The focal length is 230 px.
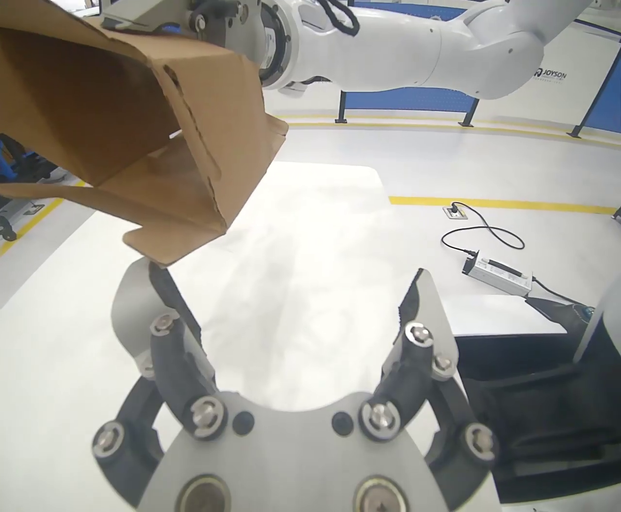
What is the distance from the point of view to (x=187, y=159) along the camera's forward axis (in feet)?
0.511

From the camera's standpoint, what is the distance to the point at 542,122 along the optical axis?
101.15 inches

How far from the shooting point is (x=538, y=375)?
0.497 metres

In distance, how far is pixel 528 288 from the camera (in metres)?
0.962

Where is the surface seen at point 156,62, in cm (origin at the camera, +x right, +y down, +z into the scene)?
(-5.0, -7.1, 7.8)

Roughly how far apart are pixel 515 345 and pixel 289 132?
2.670 m

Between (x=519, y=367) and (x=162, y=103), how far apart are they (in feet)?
2.700

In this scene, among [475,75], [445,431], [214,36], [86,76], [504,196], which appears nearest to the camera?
[445,431]

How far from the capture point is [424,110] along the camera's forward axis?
8.898 ft

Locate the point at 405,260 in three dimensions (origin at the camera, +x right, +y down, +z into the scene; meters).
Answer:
(0.175, 0.000, 0.371)

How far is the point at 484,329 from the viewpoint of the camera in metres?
0.531

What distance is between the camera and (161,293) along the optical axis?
8.8 cm

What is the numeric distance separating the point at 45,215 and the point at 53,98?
2.215 meters

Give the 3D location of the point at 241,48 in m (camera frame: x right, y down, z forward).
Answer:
(-0.043, -0.165, 0.172)

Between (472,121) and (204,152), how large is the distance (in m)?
3.808

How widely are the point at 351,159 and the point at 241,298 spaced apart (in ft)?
6.649

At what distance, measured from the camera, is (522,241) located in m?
1.263

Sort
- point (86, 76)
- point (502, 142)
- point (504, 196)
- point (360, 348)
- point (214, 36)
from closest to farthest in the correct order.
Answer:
point (86, 76) → point (214, 36) → point (360, 348) → point (504, 196) → point (502, 142)

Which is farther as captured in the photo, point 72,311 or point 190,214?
point 72,311

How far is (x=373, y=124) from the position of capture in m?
2.701

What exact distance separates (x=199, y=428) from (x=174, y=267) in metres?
0.341

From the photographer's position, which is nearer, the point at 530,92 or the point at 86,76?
the point at 86,76

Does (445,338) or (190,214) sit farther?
(190,214)
